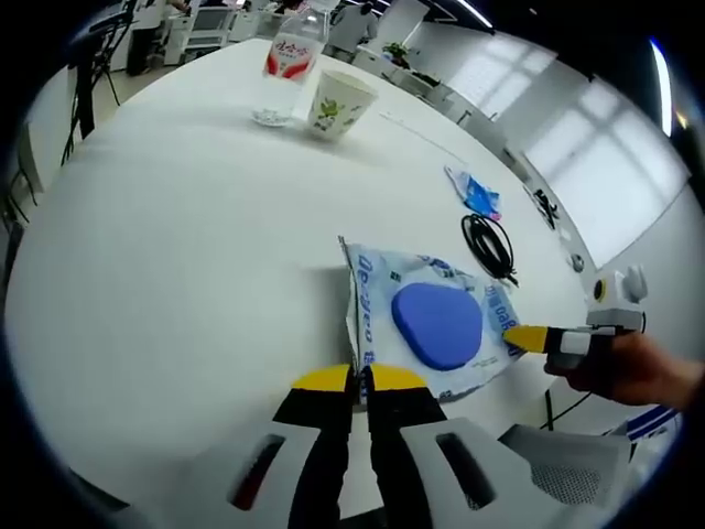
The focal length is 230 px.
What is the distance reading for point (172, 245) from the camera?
0.386 feet

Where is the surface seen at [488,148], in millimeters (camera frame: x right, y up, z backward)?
(1058, 949, -1547)

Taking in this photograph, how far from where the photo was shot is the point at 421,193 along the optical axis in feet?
1.006

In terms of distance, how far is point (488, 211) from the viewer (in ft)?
1.348

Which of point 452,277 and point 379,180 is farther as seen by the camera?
point 379,180

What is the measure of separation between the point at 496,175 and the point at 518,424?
0.856 m

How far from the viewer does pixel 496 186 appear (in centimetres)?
62.6

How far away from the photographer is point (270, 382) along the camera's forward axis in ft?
0.368

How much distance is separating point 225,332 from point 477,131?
6.770 ft

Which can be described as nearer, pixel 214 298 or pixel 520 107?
pixel 214 298

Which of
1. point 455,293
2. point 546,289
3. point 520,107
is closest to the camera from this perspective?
point 455,293

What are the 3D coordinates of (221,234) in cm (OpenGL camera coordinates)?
(-9.6, 2.0, -14.1)

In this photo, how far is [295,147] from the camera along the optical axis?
0.228 meters

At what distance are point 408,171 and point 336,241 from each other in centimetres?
20.2

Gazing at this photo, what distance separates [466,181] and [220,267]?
41.1 centimetres

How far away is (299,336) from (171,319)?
8.1cm

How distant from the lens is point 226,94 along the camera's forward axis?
0.746 ft

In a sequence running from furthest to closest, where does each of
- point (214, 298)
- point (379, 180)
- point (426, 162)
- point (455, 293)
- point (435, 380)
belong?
point (426, 162)
point (379, 180)
point (455, 293)
point (435, 380)
point (214, 298)

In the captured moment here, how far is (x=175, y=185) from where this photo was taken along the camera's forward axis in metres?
0.136

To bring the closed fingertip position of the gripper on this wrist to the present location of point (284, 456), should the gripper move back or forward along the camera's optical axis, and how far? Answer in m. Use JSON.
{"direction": "back", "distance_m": 0.080}

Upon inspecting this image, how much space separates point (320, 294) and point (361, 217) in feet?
0.308

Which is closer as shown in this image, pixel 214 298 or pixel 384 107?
pixel 214 298

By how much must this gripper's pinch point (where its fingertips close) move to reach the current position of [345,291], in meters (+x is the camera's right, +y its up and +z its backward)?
(-0.008, 0.030, -0.044)

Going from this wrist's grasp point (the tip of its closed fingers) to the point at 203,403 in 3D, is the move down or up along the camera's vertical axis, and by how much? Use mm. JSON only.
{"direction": "down", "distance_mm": 25}

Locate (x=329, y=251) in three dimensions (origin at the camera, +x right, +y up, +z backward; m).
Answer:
(-0.024, 0.009, -0.180)

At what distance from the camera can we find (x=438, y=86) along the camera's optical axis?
2534 millimetres

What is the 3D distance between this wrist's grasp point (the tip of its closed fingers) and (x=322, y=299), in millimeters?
47
